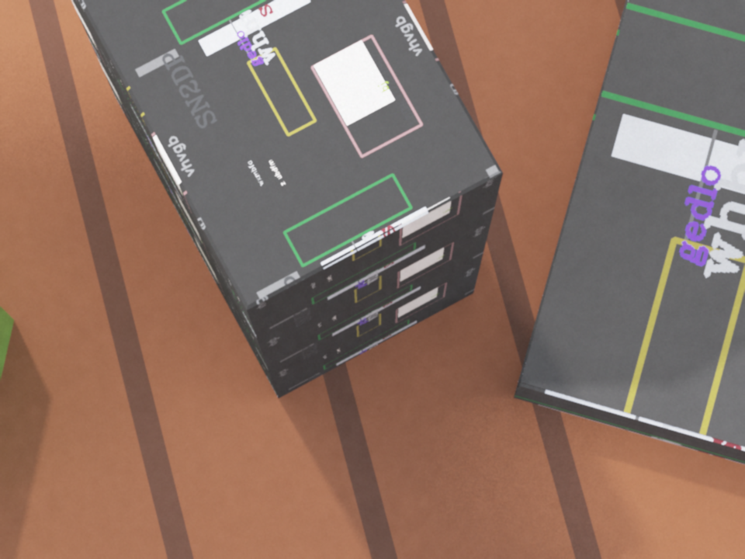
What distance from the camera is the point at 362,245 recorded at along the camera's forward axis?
20.28 inches

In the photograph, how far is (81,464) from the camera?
0.672 metres

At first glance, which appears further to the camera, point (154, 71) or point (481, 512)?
point (481, 512)

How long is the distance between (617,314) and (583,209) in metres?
0.032

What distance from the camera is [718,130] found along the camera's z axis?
66.0 centimetres

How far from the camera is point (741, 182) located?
0.657m

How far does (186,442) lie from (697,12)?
19.7cm

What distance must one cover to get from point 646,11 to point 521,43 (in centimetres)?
4.6

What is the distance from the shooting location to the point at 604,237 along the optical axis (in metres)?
0.654

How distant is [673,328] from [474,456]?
0.072 m

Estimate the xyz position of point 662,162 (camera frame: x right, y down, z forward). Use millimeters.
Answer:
(84, -34, 658)

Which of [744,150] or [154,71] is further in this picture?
[744,150]

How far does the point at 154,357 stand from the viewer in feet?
2.224

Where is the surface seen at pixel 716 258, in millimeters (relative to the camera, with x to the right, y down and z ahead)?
(99, -6, 653)

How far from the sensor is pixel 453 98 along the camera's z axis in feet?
1.708

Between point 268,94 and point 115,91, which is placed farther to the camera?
point 115,91

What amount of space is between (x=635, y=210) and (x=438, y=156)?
15.0 centimetres

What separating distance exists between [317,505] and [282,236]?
0.567ft

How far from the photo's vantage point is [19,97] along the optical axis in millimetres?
692

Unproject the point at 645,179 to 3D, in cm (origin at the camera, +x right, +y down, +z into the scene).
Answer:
(7.9, -2.9, 65.7)

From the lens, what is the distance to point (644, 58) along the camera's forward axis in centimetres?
66.3
